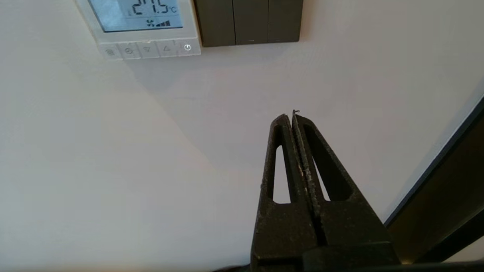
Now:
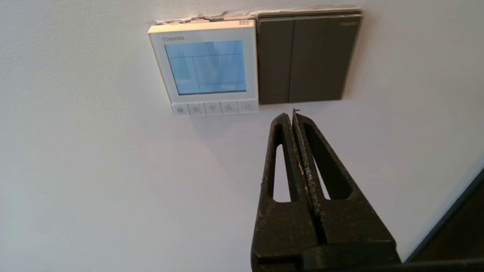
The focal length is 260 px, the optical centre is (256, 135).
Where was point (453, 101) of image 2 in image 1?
[433, 48]
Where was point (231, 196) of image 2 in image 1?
[192, 159]
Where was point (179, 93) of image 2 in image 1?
[104, 30]
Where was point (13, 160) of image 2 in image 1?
out of view
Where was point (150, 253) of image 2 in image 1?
[116, 220]
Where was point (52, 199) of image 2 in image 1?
out of view
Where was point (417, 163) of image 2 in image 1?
[393, 122]
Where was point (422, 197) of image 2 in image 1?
[399, 160]
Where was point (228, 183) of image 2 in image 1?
[188, 145]
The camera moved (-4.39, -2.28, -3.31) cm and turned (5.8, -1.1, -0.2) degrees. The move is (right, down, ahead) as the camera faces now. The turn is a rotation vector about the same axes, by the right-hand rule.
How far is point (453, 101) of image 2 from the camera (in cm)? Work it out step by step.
Same point in image 1: (433, 48)
Lens distortion: small
Without the rotation = (433, 48) rotated by (-5.8, 1.1, 0.2) degrees = (436, 76)
Shift in y = 76 - 101 = -25 px
Pixels from centre = 76 - 135 = -59 px
Depth = (focal length * move down - pixels from centre * move ahead) / shift = (260 * (-2.28) - (-59) * (-3.31)) / (-25) = (-592.8 - 195.29) / (-25) = -788.09 / (-25) = 31.5 cm
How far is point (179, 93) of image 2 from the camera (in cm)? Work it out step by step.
Same point in image 1: (104, 30)
Lens distortion: small
Without the rotation = (104, 30) rotated by (-5.8, 1.1, 0.2) degrees = (116, 60)
Shift in x = 116 - 179 = -63 px
Pixels from centre = 116 - 256 = -140 px
Depth = (focal length * move right - pixels from centre * move ahead) / shift = (260 * (-4.39) - (-140) * (-3.31)) / (-63) = (-1141.4 - 463.4) / (-63) = -1604.8 / (-63) = 25.5 cm
